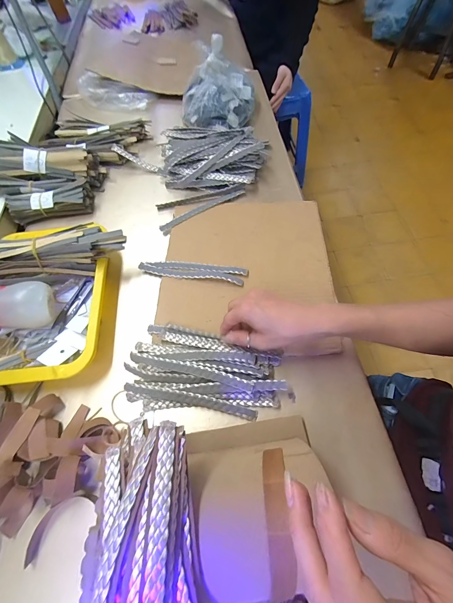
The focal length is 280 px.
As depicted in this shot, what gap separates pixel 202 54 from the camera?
0.63 metres

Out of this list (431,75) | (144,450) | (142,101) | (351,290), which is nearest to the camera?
(144,450)

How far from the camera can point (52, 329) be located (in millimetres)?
422

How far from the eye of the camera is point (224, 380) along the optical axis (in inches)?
13.87

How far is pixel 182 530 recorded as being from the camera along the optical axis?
0.21 metres

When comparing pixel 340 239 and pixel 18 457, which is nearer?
pixel 18 457

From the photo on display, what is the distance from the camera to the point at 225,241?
473mm

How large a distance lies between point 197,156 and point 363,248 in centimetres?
105.2

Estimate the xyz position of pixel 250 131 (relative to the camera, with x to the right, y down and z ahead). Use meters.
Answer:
(0.045, -0.322, 0.527)

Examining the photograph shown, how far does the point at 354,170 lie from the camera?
150.0 cm

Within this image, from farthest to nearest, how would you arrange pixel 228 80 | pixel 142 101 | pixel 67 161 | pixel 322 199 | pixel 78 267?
pixel 322 199 > pixel 142 101 > pixel 228 80 > pixel 67 161 > pixel 78 267

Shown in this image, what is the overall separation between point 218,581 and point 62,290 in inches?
16.47

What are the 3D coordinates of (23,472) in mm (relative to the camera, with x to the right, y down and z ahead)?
(-240, 203, 330)

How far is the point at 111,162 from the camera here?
23.01 inches

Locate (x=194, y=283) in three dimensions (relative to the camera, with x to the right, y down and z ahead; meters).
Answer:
(-0.050, -0.028, 0.437)

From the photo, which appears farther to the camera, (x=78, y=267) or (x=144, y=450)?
(x=78, y=267)

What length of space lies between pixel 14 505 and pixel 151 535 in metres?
0.22

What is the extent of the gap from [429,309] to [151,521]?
0.35m

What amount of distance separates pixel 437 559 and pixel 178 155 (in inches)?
23.47

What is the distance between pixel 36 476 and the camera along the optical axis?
0.33 meters

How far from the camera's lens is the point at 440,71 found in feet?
6.28

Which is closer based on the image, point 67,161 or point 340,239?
point 67,161

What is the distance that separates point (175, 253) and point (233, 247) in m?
0.10
